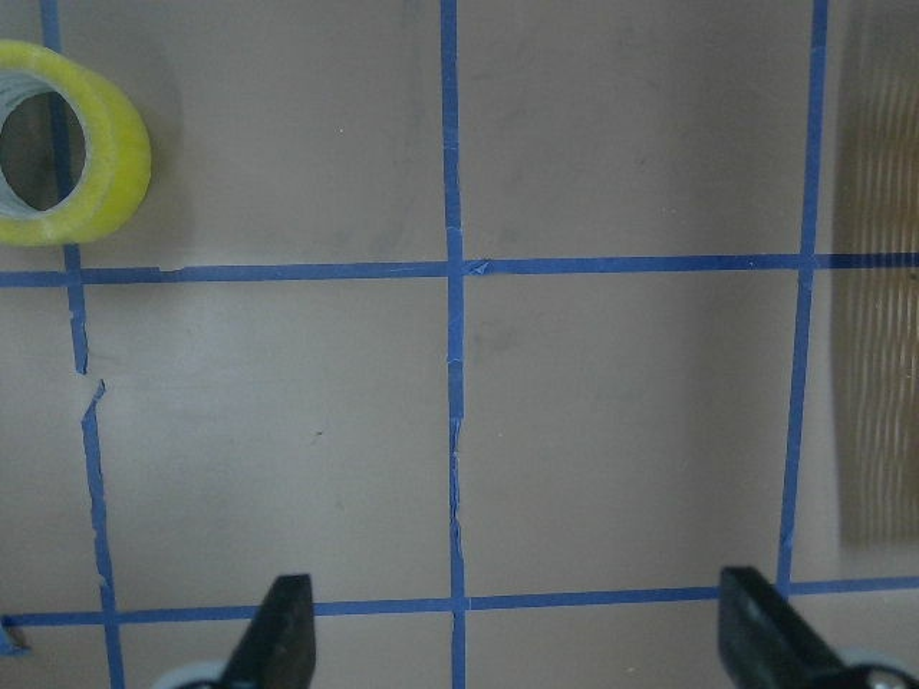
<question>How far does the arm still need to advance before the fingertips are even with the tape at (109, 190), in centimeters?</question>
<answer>Roughly 22.8 cm.</answer>
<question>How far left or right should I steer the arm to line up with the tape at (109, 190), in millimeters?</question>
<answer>From here, 211 mm to the left.</answer>
